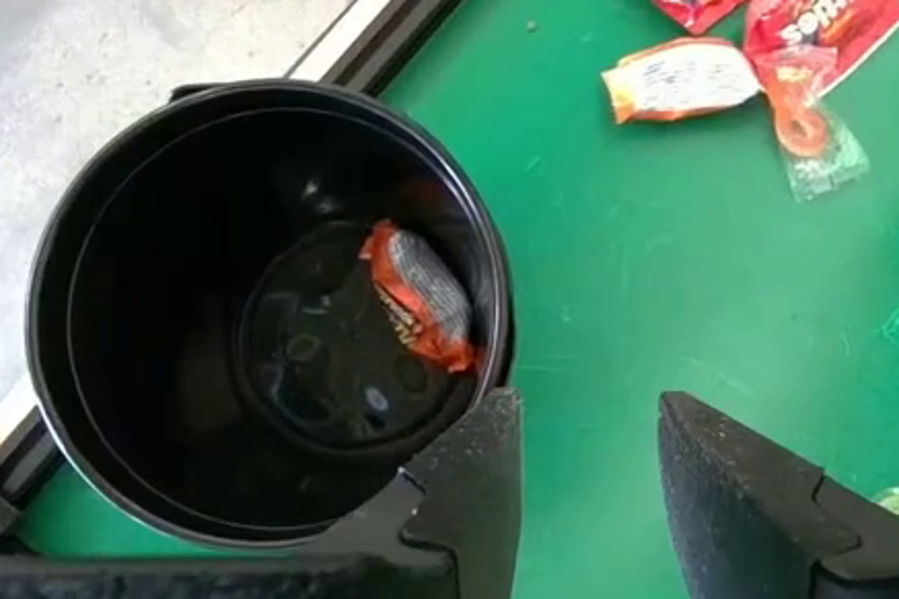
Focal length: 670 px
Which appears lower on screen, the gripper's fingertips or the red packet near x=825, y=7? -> the gripper's fingertips
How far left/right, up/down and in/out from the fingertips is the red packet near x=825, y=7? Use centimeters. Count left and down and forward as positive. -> (-13.3, -8.1, 26.0)
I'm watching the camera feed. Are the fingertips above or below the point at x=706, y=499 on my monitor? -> above
